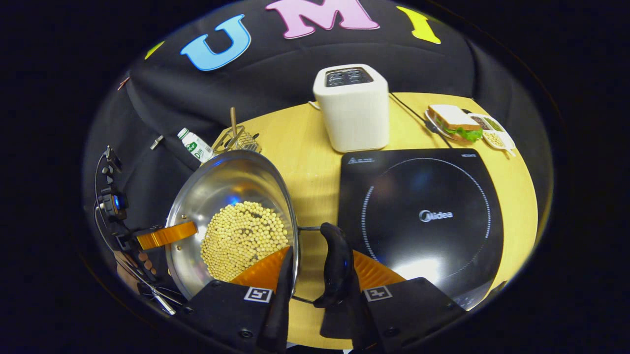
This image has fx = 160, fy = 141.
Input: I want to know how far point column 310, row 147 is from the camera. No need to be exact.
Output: About 39 centimeters
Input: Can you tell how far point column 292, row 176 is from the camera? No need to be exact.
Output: About 35 centimeters
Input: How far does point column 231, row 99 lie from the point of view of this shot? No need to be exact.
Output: About 57 centimeters
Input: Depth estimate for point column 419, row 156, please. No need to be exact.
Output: About 22 centimeters
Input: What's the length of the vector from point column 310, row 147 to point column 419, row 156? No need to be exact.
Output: About 26 centimeters
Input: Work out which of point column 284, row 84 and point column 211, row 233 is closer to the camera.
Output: Point column 211, row 233
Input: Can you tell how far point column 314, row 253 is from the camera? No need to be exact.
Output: About 22 centimeters
